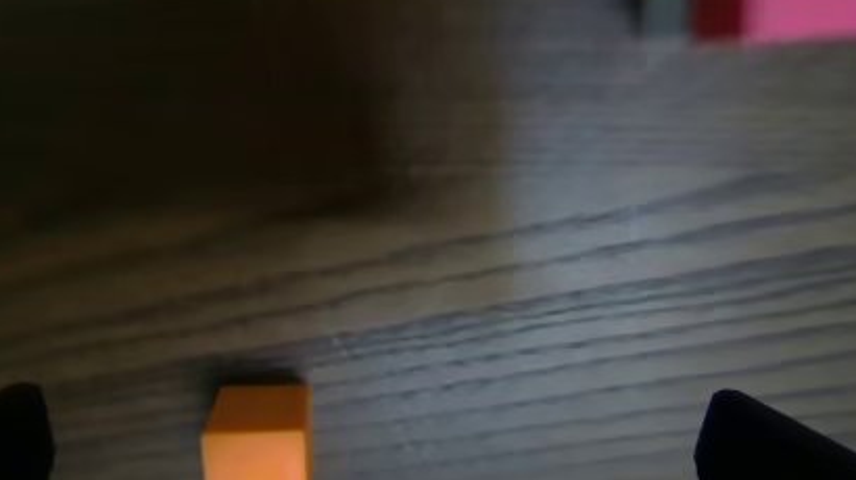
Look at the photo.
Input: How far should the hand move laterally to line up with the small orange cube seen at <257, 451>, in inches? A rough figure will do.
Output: 1 in left
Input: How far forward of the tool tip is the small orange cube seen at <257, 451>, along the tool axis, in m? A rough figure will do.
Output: 0.05 m
